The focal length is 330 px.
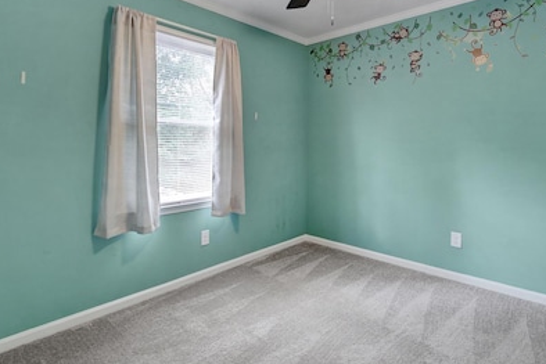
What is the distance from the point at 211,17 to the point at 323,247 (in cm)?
273

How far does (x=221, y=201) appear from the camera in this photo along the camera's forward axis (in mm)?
3029

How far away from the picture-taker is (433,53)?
114 inches

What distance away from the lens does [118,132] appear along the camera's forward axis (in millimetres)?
2267

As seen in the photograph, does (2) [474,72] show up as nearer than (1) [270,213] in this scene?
Yes

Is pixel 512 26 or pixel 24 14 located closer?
pixel 24 14

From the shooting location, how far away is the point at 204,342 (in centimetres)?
217

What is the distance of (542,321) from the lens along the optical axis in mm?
2370

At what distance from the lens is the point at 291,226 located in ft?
12.9

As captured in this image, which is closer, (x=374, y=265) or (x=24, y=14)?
(x=24, y=14)

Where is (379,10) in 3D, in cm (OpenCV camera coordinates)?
(101, -165, 295)

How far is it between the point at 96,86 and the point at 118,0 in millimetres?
673

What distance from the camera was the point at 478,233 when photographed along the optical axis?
2.85 metres

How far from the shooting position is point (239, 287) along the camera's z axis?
9.50ft

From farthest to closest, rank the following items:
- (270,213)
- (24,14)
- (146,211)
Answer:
(270,213) > (146,211) > (24,14)

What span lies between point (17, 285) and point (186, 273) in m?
1.18

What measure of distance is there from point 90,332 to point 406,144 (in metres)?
2.96

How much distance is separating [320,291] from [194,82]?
2.10 meters

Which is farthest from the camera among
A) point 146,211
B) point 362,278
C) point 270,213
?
point 270,213

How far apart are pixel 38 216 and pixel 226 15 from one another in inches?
87.6

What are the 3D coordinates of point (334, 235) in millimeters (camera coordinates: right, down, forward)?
(707, 585, 3859)

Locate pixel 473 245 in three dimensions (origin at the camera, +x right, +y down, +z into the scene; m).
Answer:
(1.72, 0.52, 2.89)

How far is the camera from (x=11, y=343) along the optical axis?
6.84 ft
